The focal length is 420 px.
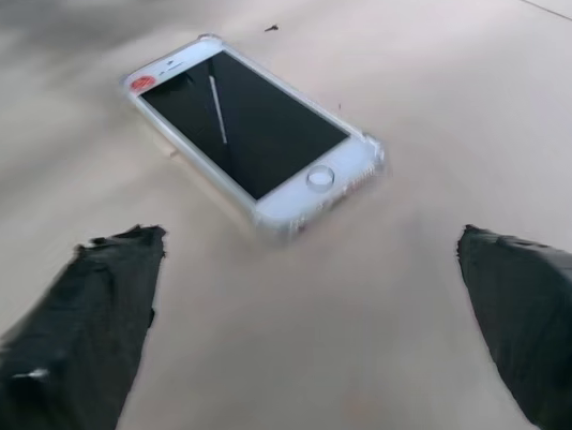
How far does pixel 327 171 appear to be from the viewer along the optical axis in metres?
0.156

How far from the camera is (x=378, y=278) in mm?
132

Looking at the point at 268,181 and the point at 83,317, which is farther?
the point at 268,181

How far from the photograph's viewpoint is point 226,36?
0.221m

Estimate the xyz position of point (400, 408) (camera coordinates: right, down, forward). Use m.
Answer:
(0.027, 0.045, 0.101)

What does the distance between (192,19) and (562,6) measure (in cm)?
19.7

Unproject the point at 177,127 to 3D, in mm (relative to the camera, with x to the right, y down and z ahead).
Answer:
(-46, -37, 177)

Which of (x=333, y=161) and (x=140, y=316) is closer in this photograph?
(x=140, y=316)

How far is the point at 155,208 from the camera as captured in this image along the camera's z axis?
152 millimetres

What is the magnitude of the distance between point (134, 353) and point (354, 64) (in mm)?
170

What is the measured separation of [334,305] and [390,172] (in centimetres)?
6.0

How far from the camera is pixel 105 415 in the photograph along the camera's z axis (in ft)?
0.219

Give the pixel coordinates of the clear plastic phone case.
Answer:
(377,151)

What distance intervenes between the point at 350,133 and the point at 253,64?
0.065 meters

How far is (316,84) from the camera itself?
19.6cm

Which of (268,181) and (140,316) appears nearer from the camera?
(140,316)

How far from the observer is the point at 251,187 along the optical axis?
0.154m

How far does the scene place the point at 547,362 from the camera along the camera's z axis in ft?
0.226
